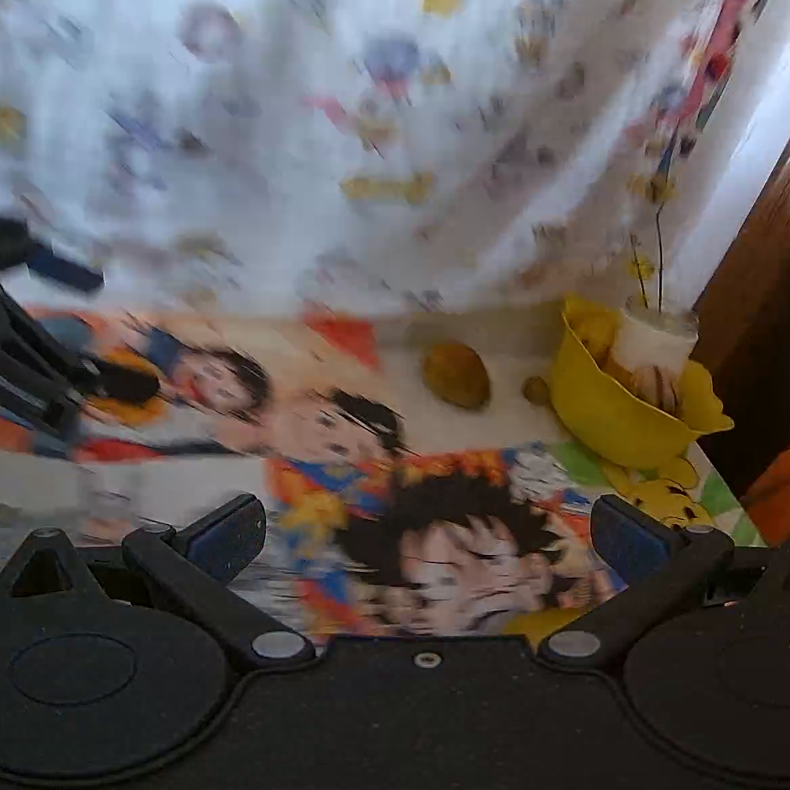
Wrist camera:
the dull green-brown fruit at [454, 371] how wide 2.8 inches
depth from camera for the dull green-brown fruit at [454, 371] 18.5 inches
